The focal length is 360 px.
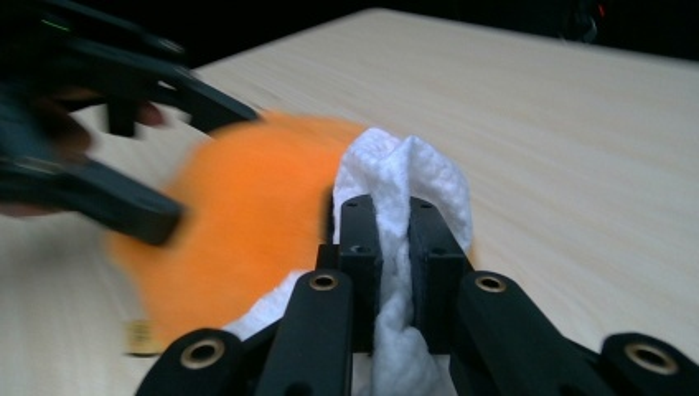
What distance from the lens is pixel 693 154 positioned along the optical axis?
0.818ft

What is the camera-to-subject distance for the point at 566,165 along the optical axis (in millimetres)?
254

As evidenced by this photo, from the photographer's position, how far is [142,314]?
0.195 m

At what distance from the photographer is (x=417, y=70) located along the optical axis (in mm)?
409

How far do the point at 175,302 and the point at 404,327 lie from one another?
6.7 centimetres

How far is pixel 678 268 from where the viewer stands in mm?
183

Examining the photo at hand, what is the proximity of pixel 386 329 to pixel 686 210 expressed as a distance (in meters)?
0.236

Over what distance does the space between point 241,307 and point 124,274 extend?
0.162 metres

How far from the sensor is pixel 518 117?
0.309 metres

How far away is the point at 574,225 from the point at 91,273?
297mm

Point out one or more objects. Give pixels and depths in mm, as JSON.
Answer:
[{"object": "folded white wipe", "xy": [403, 177], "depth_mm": 95}]

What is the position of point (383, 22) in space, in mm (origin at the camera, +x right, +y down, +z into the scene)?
(54, -279, 568)

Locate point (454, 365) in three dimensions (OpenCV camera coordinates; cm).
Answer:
(2.1, 3.4, 7.2)

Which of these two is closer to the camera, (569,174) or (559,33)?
(569,174)

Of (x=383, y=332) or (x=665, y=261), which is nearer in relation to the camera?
(x=383, y=332)

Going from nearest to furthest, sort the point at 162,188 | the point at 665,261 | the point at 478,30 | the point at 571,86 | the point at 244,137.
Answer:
the point at 244,137
the point at 665,261
the point at 162,188
the point at 571,86
the point at 478,30

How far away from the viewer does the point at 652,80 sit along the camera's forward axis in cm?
33.7

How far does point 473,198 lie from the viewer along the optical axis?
238 millimetres
